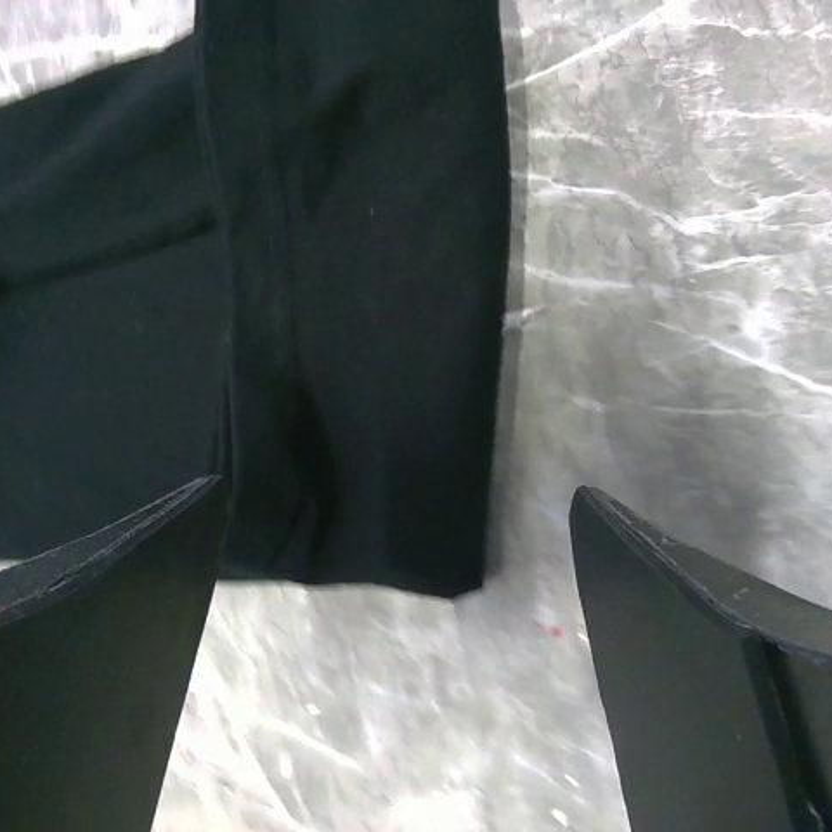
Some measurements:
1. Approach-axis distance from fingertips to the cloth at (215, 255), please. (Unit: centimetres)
13.8 cm.
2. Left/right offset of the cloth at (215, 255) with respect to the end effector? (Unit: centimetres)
Left: 7.8 cm.
